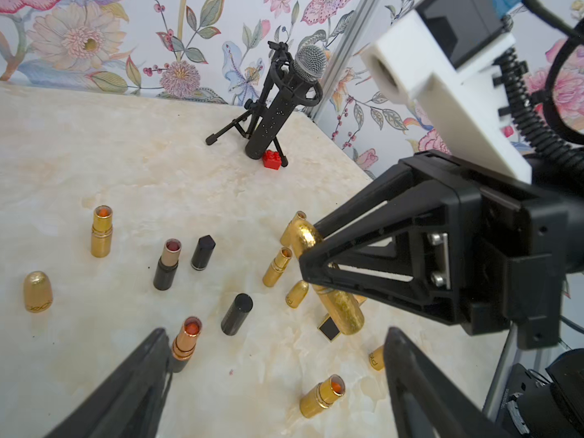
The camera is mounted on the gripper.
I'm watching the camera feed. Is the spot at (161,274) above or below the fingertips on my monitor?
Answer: Above
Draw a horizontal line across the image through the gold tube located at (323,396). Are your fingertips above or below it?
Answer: Above
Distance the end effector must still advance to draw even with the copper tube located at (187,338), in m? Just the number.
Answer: 0.086
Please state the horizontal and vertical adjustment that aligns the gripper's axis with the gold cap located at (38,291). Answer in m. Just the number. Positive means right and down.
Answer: (-0.202, 0.091)
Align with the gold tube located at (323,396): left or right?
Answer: right
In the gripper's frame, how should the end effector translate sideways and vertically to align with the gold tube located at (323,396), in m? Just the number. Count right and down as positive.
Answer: (0.041, 0.185)
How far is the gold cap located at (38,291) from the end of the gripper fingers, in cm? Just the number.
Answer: 24.7
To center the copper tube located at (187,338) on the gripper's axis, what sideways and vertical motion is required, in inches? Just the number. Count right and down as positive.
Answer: (-2.9, 4.5)
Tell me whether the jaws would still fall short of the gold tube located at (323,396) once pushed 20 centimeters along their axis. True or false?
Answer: False
